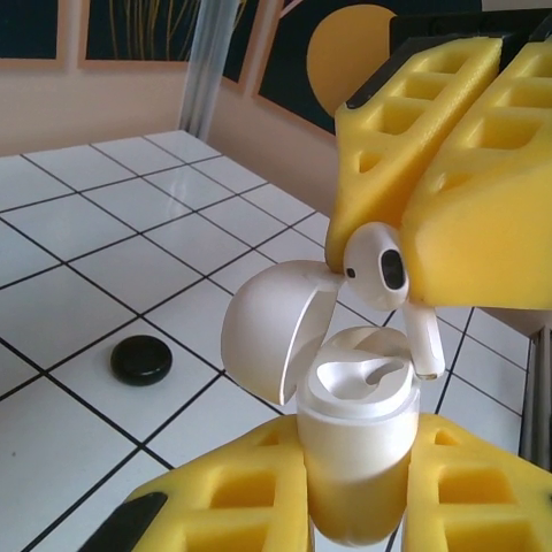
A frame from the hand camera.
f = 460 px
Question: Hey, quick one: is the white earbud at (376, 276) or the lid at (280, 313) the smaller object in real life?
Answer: The white earbud.

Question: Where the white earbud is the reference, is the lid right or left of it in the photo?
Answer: Left.

